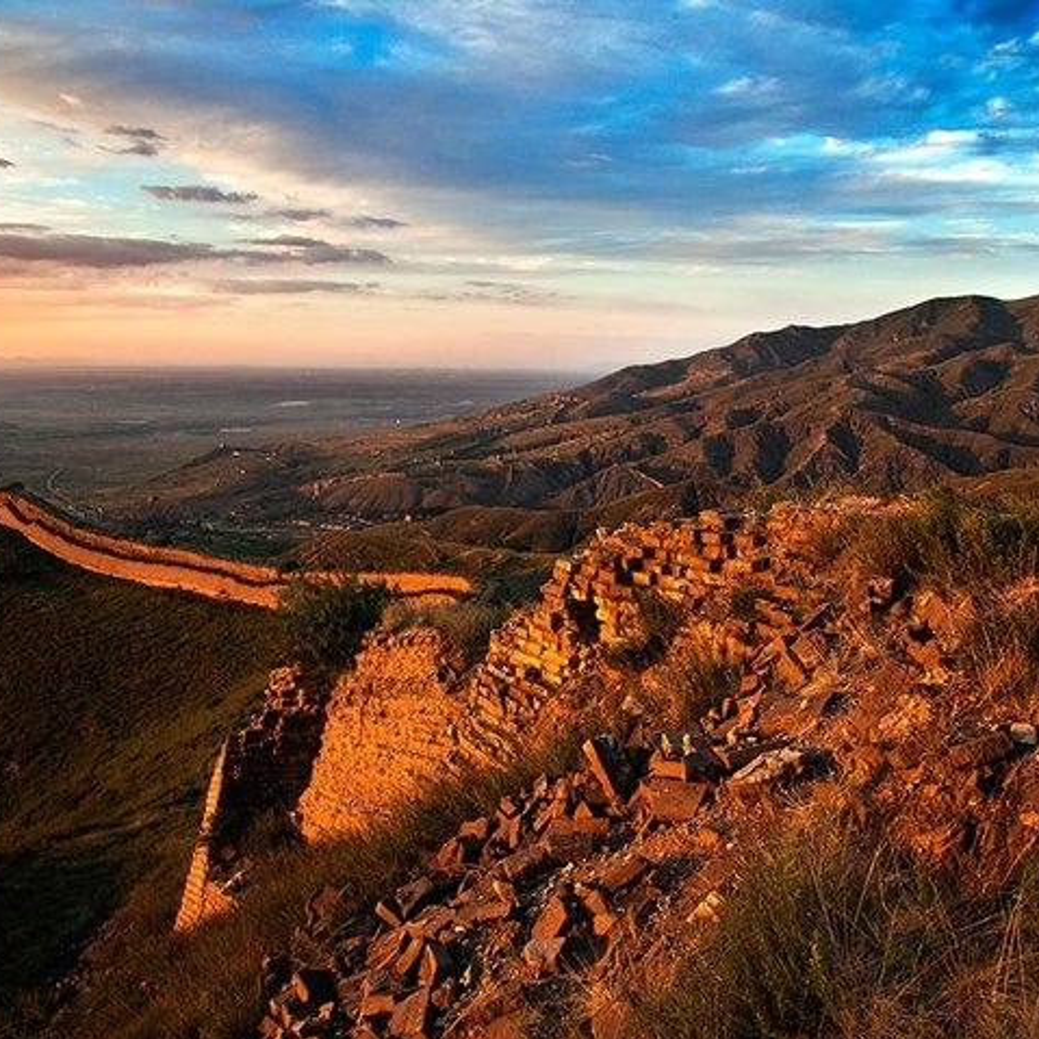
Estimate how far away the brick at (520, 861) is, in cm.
553.9
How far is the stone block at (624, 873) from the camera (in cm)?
477.7
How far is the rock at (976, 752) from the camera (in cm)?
441.8
